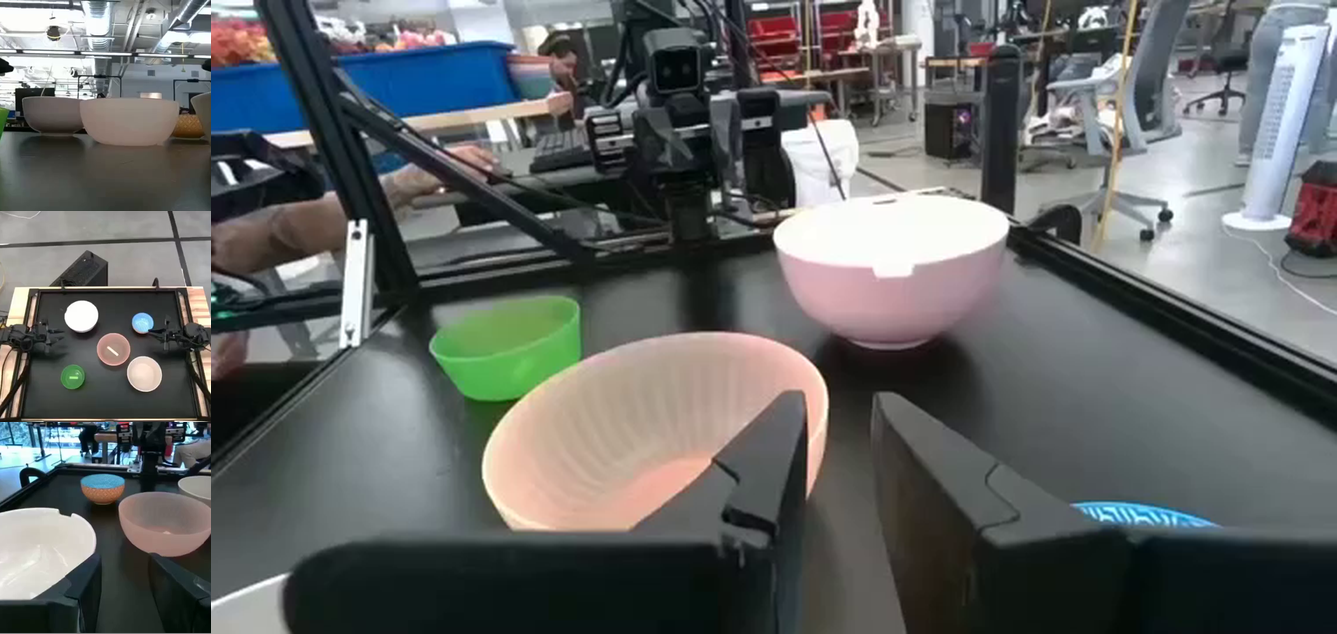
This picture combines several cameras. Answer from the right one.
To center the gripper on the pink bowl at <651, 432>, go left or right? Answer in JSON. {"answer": "left"}
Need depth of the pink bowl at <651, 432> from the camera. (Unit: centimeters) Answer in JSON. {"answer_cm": 36.7}
